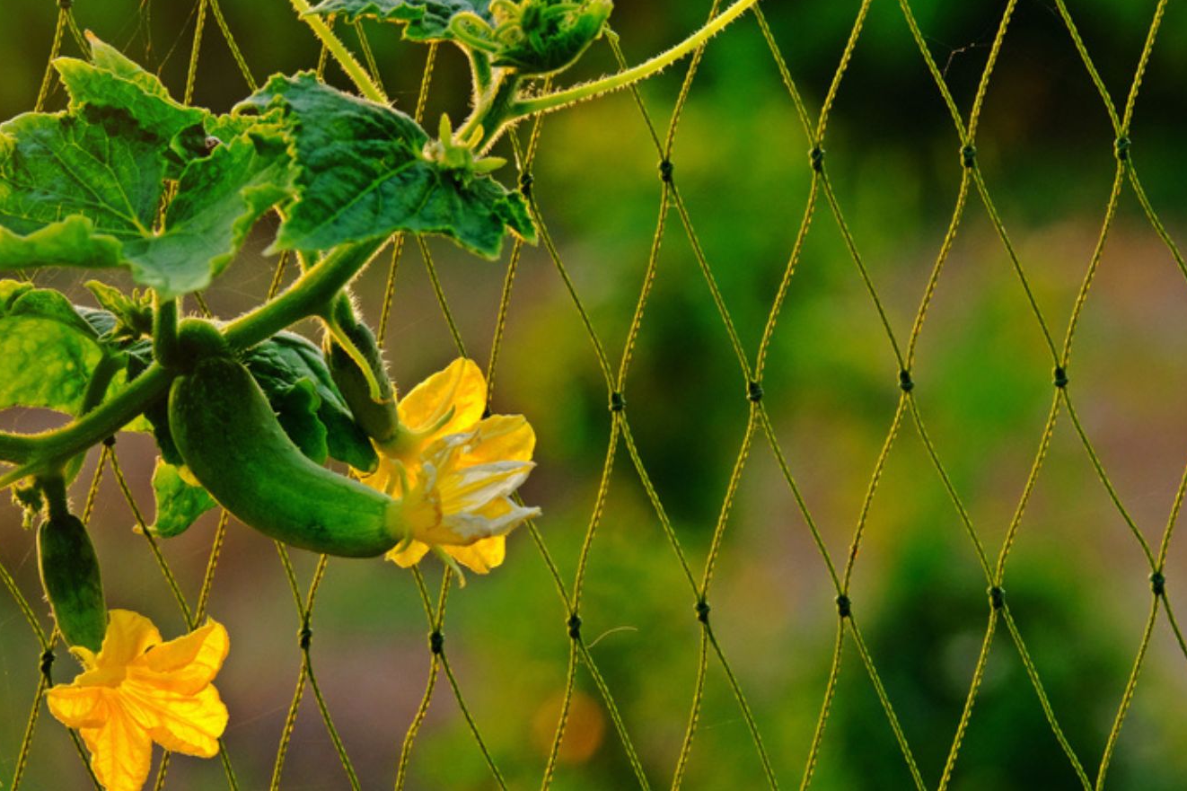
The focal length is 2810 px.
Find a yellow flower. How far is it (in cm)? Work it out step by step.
Location: (456, 470)
Edge pixels: (454, 362), (457, 562)
Size in pixels = √((457 - 454)² + (562 - 362)²) = 200 px
Actual size ≈ 3.8 cm
Depth = focal length × actual size / size in pixels = 2810 × 3.8 / 200 = 53.4 cm
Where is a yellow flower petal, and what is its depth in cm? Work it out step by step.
Location: (178, 717)
Edge pixels: (125, 700), (221, 731)
Size in pixels = √((221 - 125)² + (731 - 700)²) = 101 px
Actual size ≈ 2.0 cm
Depth = focal length × actual size / size in pixels = 2810 × 2.0 / 101 = 55.6 cm
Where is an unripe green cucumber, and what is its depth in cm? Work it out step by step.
Location: (271, 467)
Edge pixels: (173, 386), (382, 553)
Size in pixels = √((382 - 173)² + (553 - 386)²) = 268 px
Actual size ≈ 4.9 cm
Depth = focal length × actual size / size in pixels = 2810 × 4.9 / 268 = 51.4 cm
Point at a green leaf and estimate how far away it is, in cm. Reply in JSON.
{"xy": [83, 199], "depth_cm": 51.3}
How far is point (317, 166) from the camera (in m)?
0.48
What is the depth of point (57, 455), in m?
0.54
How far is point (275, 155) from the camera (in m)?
0.49
